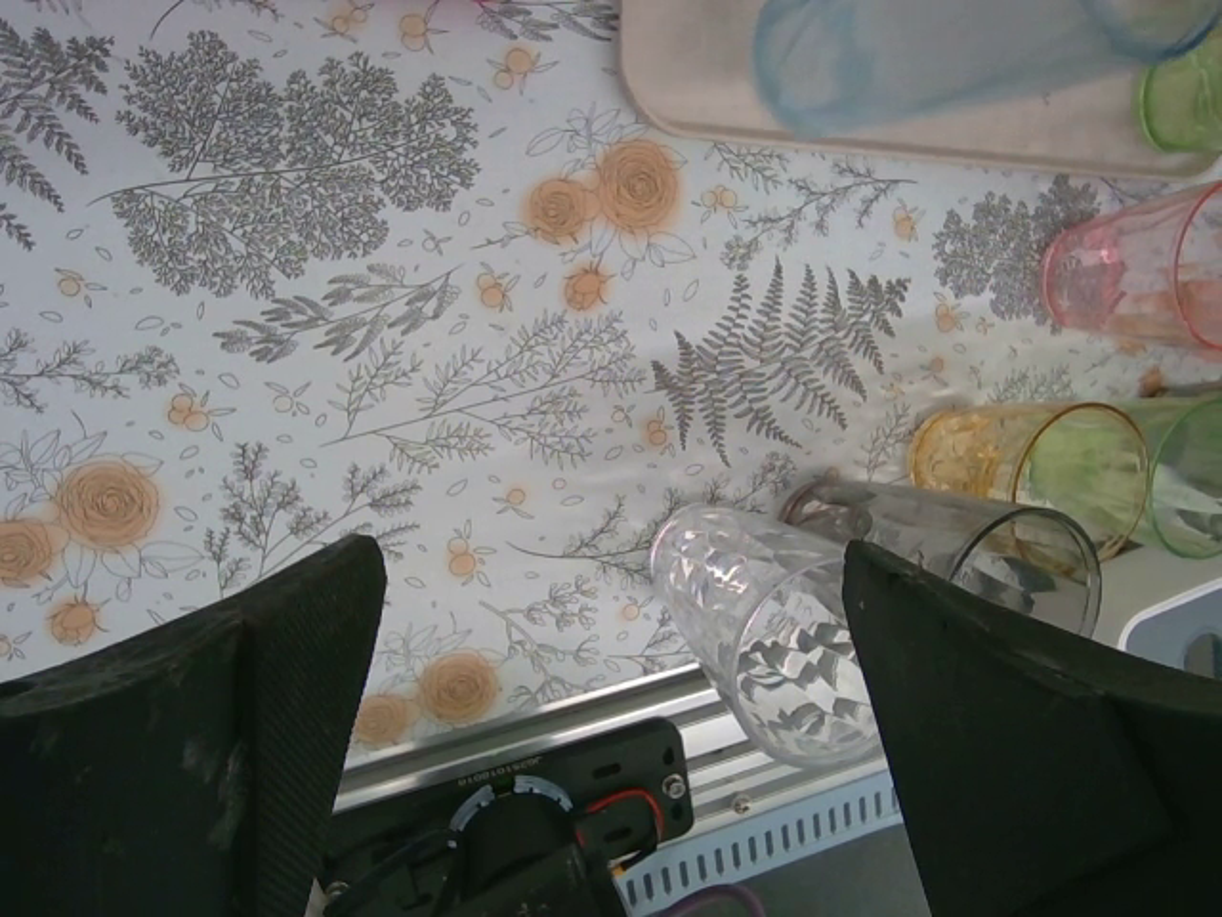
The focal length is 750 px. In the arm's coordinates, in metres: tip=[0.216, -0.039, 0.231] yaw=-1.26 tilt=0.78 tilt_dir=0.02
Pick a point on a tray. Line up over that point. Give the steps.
Tray: pixel (684, 48)
Going straight down, the gripper lands at: (491, 440)
Offset right in the picture ≈ 0.096 m
Offset up in the picture ≈ 0.187 m
Picture right, in the arm's axes = (cos(yaw), sin(yaw)) = (cos(-1.26), sin(-1.26)) = (0.306, -0.952)
Picture up, in the arm's axes = (-sin(yaw), cos(yaw)) = (0.952, 0.306)
Move = offset right × picture right + offset up × picture up = 0.096 × (0.306, -0.952) + 0.187 × (0.952, 0.306) = (0.207, -0.034) m
New position = tip + move = (0.216, -0.039) + (0.207, -0.034) = (0.423, -0.073) m
Distance to move = √(0.207² + (-0.034)²) = 0.210 m
Lined up to begin with (within 0.02 m)? 0.210 ≥ 0.02, so no
